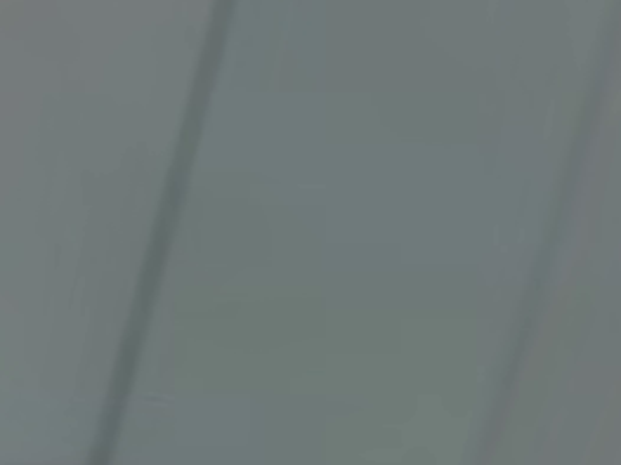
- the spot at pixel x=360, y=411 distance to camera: 47.6 in
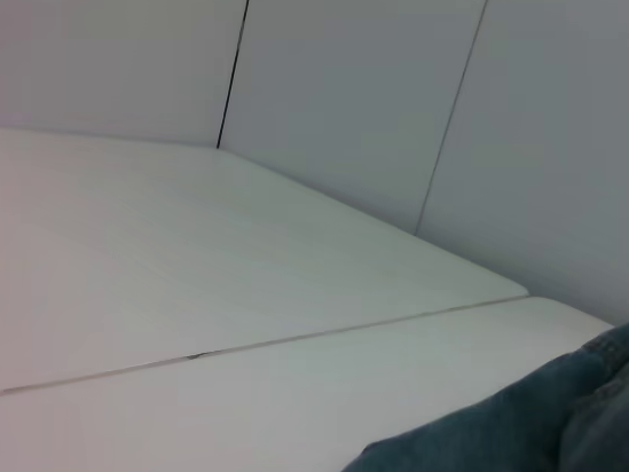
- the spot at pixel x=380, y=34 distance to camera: 38.1 in
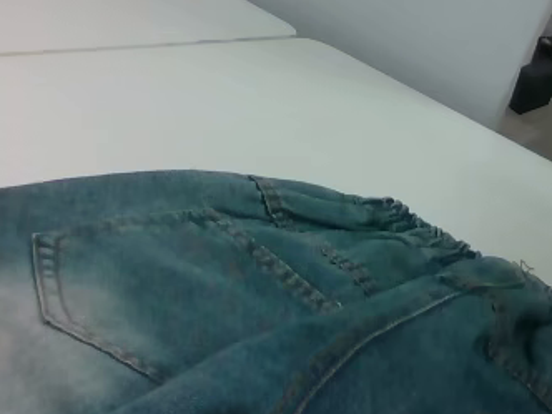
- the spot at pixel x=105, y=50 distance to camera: 27.9 in
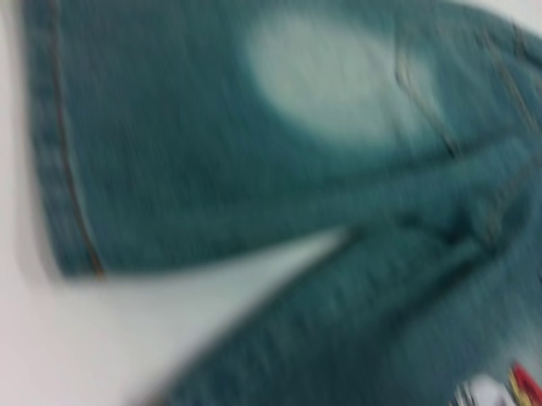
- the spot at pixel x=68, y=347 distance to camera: 8.1 in
